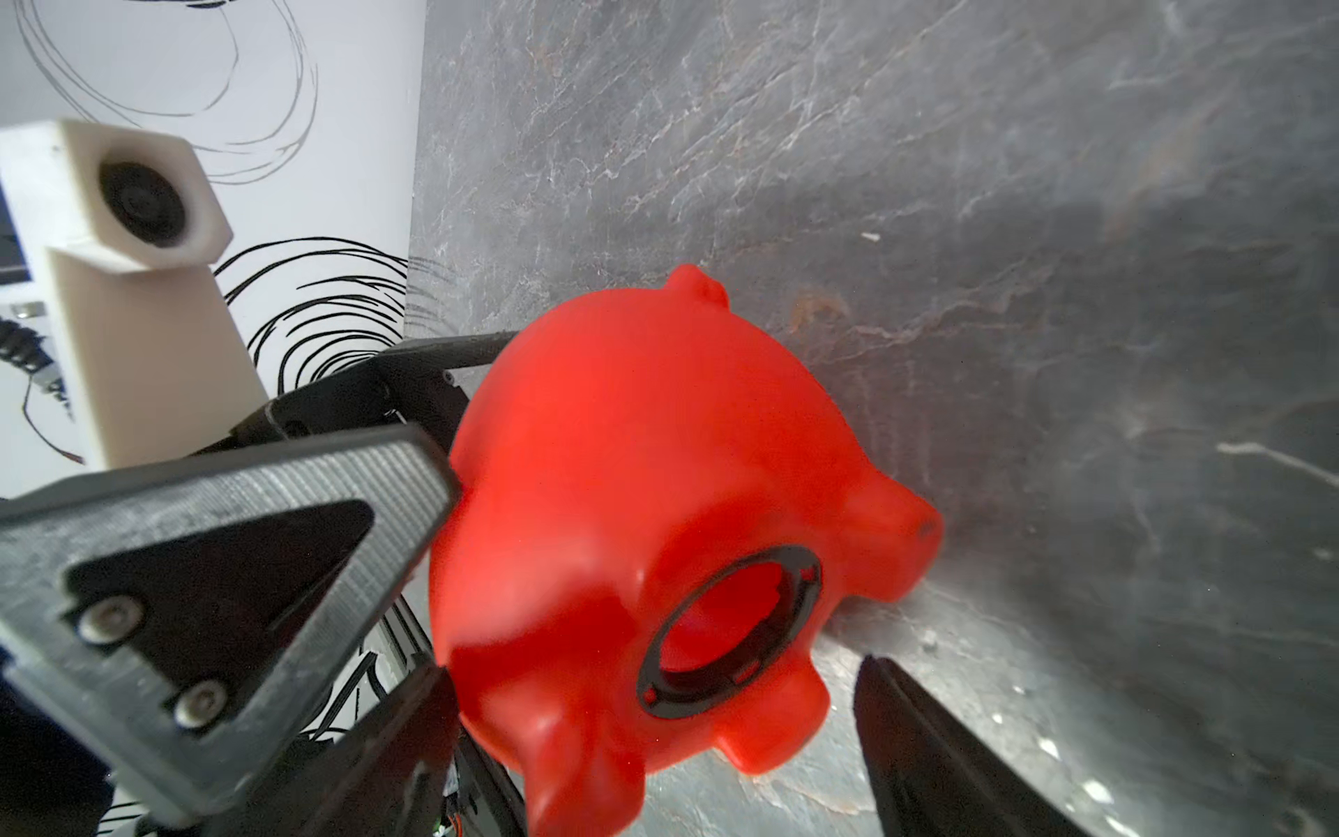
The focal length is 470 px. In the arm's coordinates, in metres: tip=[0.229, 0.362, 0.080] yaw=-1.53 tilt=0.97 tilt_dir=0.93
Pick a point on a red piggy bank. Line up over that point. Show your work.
Red piggy bank: at (671, 521)
Spot straight below the gripper: (658, 684)
Gap right in the picture ≈ 0.017 m
Gap up in the picture ≈ 0.033 m
Picture right, in the arm's axes = (cos(yaw), sin(yaw)) = (cos(-1.53), sin(-1.53)) = (0.041, -0.999)
Picture up, in the arm's axes = (-sin(yaw), cos(yaw)) = (0.999, 0.041)
Move = gap right × picture right + gap up × picture up = 0.017 × (0.041, -0.999) + 0.033 × (0.999, 0.041) = (0.034, -0.016) m
Goal = tip + move = (0.229, 0.362) + (0.034, -0.016) = (0.263, 0.346) m
Distance to move = √(0.034² + (-0.016)²) = 0.038 m
Lined up already (within 0.02 m)? 0.038 ≥ 0.02, so no
